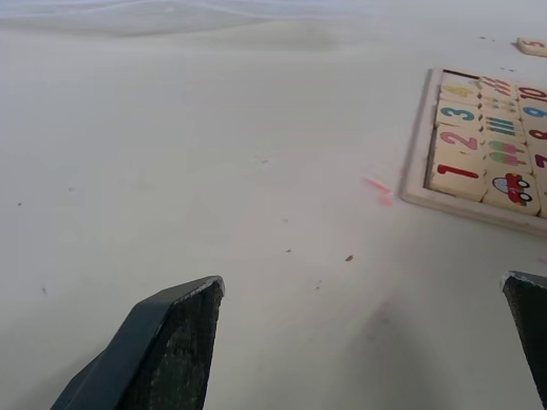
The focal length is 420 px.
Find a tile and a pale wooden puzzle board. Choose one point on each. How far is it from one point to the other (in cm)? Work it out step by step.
Tile: at (511, 191), depth ≈ 20.8 cm
Pale wooden puzzle board: at (422, 160), depth ≈ 22.5 cm
Gap in the image plane ≈ 4.5 cm
Depth gap = 22.5 - 20.8 = 1.7 cm
Straight-line distance = sqrt(gap in the image plane^2 + depth gap^2) = sqrt(4.5^2 + 1.7^2) = 4.8 cm
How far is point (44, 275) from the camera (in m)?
0.136
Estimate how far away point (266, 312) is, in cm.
13.8
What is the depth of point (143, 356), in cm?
6.2
